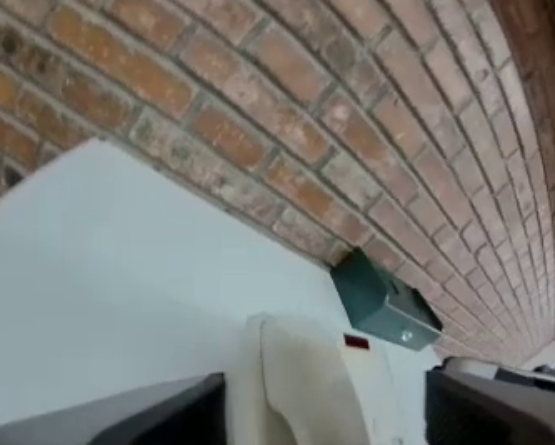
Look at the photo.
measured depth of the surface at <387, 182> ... 410 mm
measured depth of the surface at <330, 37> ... 295 mm
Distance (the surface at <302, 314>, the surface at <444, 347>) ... 877 mm
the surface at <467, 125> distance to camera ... 365 mm
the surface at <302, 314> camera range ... 345 mm
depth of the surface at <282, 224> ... 429 mm
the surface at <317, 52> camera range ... 305 mm
